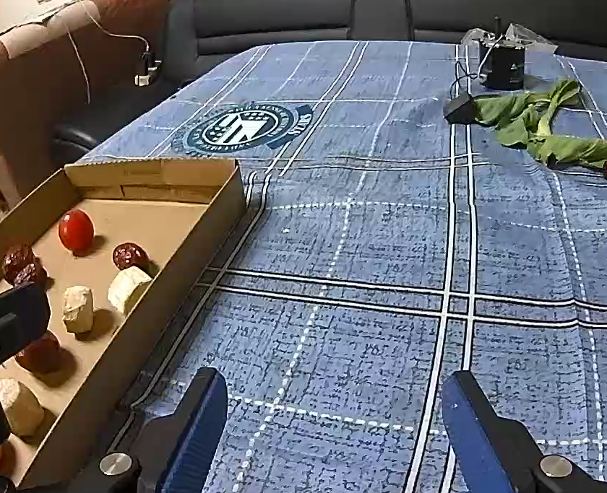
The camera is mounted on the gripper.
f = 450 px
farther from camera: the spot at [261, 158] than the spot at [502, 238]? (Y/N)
Y.
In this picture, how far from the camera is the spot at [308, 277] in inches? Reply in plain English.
Close to 10.5 in.
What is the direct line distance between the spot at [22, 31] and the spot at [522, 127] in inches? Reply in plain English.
Approximately 62.2 in.
